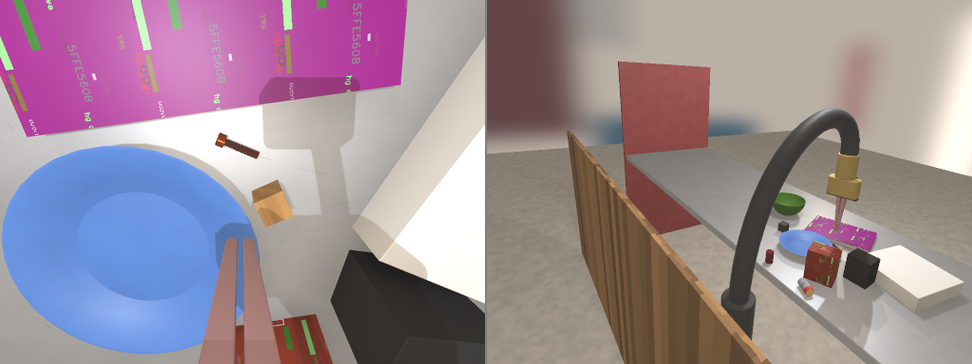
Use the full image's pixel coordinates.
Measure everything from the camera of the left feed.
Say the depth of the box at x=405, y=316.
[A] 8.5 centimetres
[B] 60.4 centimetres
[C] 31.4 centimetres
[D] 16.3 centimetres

D

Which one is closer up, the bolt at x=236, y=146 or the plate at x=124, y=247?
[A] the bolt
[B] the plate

A

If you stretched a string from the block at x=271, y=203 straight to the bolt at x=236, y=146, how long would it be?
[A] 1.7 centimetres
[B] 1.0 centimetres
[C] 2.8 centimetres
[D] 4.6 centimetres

D

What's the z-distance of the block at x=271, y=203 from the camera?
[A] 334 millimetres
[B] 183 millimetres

B

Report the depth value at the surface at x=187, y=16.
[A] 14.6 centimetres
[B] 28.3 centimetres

A

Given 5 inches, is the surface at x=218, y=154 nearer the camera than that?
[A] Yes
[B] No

B

